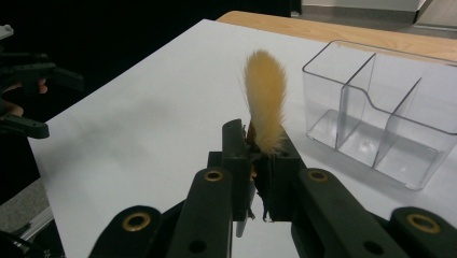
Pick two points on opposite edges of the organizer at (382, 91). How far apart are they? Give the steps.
True span ≈ 11.6 cm
Edges: (368, 165), (389, 51)
Span in the image = √((389 − 368)² + (165 − 51)²) = 116 px
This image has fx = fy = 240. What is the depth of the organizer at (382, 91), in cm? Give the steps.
Distance = focal length × true span ÷ span in the image = 240 × 11.6 ÷ 116 = 24.0 cm
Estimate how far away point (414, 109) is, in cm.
23.7
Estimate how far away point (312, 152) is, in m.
0.281
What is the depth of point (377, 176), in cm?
24.1
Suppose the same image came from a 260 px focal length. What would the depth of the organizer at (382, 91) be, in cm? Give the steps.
Distance = focal length × true span ÷ span in the image = 260 × 11.6 ÷ 116 = 26.0 cm
